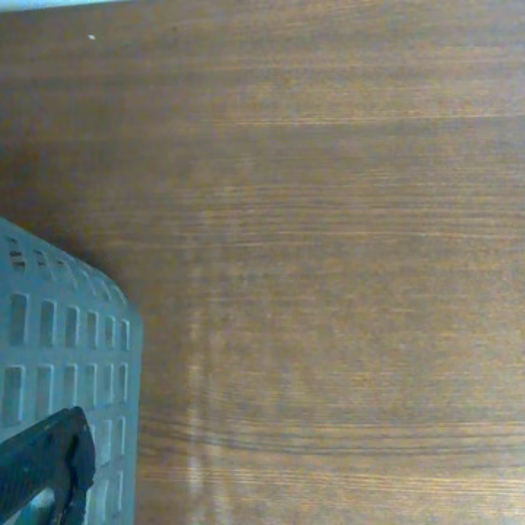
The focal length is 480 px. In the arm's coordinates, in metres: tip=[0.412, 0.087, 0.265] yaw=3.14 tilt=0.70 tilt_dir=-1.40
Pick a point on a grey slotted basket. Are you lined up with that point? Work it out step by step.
Grey slotted basket: at (0, 327)
Going straight down, the gripper lands at: (377, 390)
Offset right in the image ≈ -0.167 m
Offset up in the image ≈ 0.032 m
Image right, in the arm's axes = (cos(yaw), sin(yaw)) = (cos(3.14), sin(3.14)) = (-1.000, 0.002)
Image up, in the arm's axes = (-sin(yaw), cos(yaw)) = (-0.002, -1.000)
Move = offset right × image right + offset up × image up = -0.167 × (-1.000, 0.002) + 0.032 × (-0.002, -1.000) = (0.167, -0.032) m
New position = tip + move = (0.412, 0.087) + (0.167, -0.032) = (0.579, 0.055) m
Distance to move = √(0.167² + (-0.032)²) = 0.170 m
Lined up (within 0.02 m)? 0.170 ≥ 0.02, so no
